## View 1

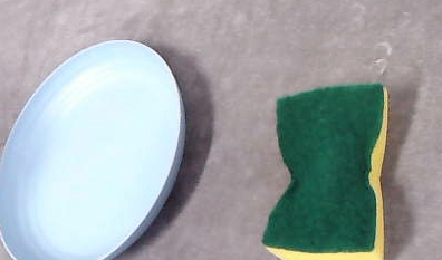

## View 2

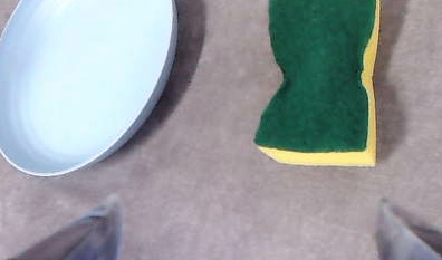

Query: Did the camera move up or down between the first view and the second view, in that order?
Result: Down.
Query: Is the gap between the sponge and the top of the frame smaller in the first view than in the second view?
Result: No.
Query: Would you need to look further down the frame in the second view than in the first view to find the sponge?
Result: No.
